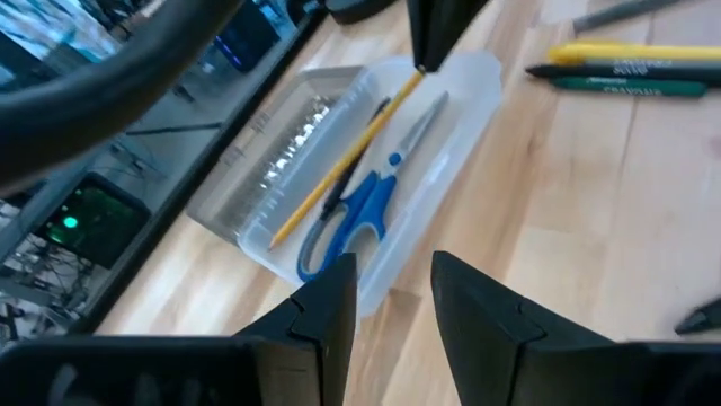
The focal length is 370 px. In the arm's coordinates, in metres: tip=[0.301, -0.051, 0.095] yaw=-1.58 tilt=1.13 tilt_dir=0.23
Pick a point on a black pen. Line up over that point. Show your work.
Black pen: at (659, 69)
Going straight down, the gripper lands at: (482, 374)
Offset right in the picture ≈ 0.147 m
Offset up in the picture ≈ 0.153 m
Picture right, in the arm's axes = (cos(yaw), sin(yaw)) = (cos(-1.58), sin(-1.58)) = (-0.009, -1.000)
Picture up, in the arm's axes = (-sin(yaw), cos(yaw)) = (1.000, -0.009)
Move = offset right × picture right + offset up × picture up = 0.147 × (-0.009, -1.000) + 0.153 × (1.000, -0.009) = (0.152, -0.148) m
Goal = tip + move = (0.301, -0.051) + (0.152, -0.148) = (0.453, -0.199) m
Length of the move = √(0.152² + (-0.148)²) = 0.212 m
Already lined up (within 0.02 m)? 0.212 ≥ 0.02, so no
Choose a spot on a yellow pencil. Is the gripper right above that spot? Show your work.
Yellow pencil: at (575, 52)
Going straight down, the gripper lands at: (482, 374)
Offset right in the picture ≈ 0.116 m
Offset up in the picture ≈ 0.202 m
Picture right, in the arm's axes = (cos(yaw), sin(yaw)) = (cos(-1.58), sin(-1.58)) = (-0.009, -1.000)
Picture up, in the arm's axes = (-sin(yaw), cos(yaw)) = (1.000, -0.009)
Move = offset right × picture right + offset up × picture up = 0.116 × (-0.009, -1.000) + 0.202 × (1.000, -0.009) = (0.201, -0.118) m
Goal = tip + move = (0.301, -0.051) + (0.201, -0.118) = (0.502, -0.169) m
Length of the move = √(0.201² + (-0.118)²) = 0.233 m
Lined up (within 0.02 m)? 0.233 ≥ 0.02, so no
